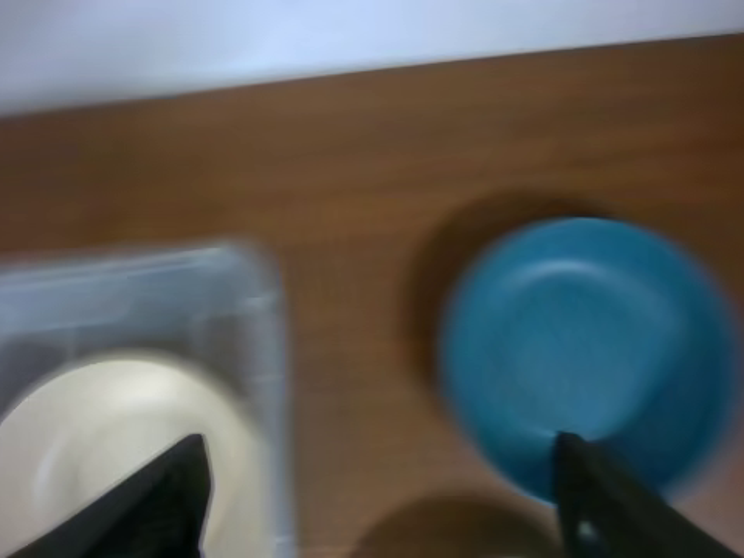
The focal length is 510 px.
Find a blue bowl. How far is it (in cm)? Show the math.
Pixel: (589, 341)
Edge pixels: (444, 368), (739, 348)
Size in the image = sqrt((739 - 444)**2 + (368 - 348)**2) = 296 px
Physical size ~ 21.0 cm
Distance = focal length * physical size / size in the image = 510 * 21.0 / 296 = 36.2 cm
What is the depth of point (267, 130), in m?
0.433
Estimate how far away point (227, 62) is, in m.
0.419
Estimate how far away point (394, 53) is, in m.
0.427
